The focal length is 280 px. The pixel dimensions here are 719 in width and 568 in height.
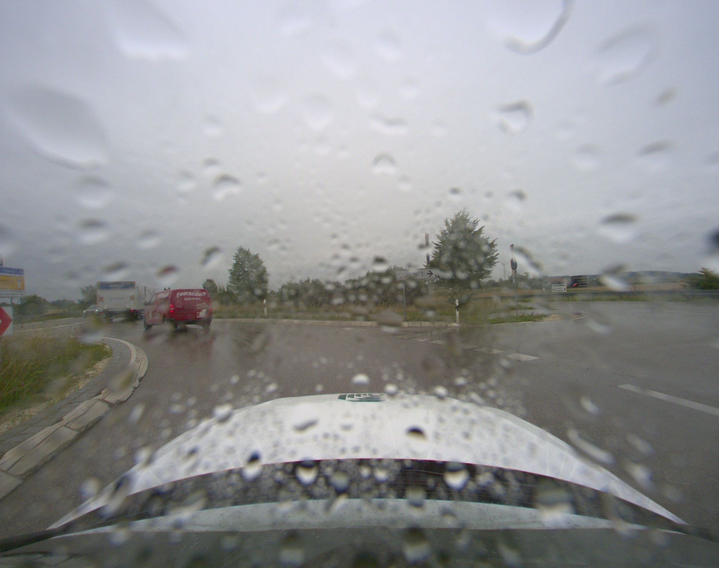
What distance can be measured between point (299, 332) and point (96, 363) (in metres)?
5.91

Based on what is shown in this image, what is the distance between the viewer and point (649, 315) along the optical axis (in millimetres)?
12627

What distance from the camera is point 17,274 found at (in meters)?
20.6

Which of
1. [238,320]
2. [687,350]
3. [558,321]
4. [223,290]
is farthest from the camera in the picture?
[223,290]

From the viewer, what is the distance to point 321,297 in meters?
24.9

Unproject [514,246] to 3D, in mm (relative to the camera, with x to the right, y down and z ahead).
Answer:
(7440, -1764, 13713)

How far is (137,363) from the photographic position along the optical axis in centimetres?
580

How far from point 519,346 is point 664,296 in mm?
22994

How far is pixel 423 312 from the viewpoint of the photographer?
16294mm

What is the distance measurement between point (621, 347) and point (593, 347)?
0.55 meters

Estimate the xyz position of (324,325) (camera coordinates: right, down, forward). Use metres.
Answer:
(-1.62, 1.89, 13.20)

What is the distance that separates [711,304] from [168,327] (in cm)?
2783

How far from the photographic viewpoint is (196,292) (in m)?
12.8

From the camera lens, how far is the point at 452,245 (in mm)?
17360

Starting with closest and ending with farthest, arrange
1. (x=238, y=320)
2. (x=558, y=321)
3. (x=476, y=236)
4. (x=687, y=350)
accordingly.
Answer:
1. (x=687, y=350)
2. (x=558, y=321)
3. (x=238, y=320)
4. (x=476, y=236)

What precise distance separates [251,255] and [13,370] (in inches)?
982

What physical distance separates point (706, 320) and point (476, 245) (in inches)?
398

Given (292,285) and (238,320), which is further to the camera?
(292,285)

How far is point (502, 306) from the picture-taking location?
20.3m

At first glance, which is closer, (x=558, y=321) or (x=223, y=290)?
(x=558, y=321)

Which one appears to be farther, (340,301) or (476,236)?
(340,301)

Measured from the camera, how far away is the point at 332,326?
1291cm

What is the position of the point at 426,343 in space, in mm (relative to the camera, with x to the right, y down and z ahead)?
(1792, 1587, 7624)
